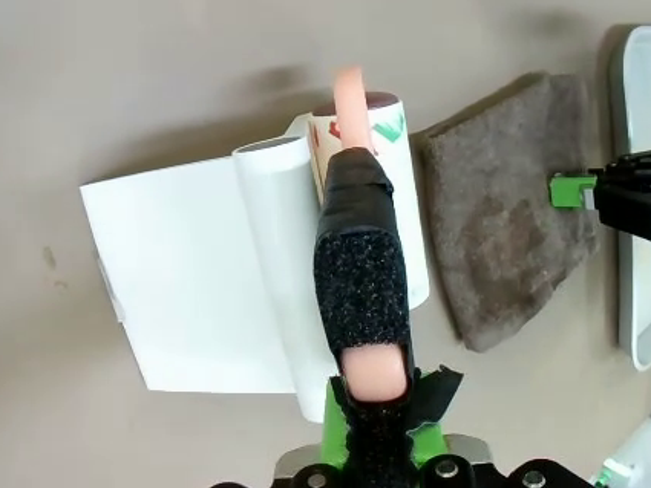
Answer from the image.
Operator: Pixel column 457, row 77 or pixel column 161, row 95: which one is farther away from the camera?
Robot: pixel column 457, row 77
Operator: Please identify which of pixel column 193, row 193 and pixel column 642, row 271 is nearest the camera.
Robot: pixel column 193, row 193
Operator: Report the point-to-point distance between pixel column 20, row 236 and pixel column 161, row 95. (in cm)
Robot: approx. 8.9 cm
